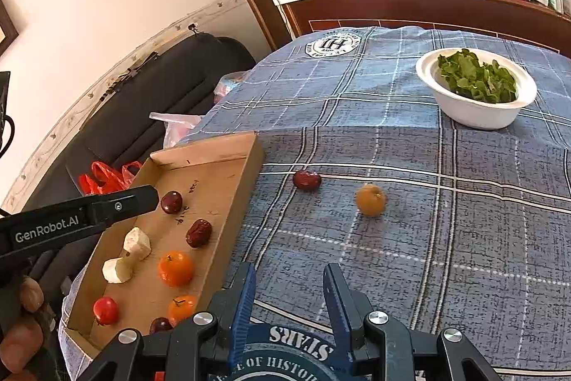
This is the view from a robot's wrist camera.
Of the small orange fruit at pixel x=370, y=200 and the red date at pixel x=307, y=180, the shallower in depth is the small orange fruit.
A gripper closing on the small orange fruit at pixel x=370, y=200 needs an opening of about 27mm.
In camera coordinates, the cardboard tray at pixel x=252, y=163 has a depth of 279mm.
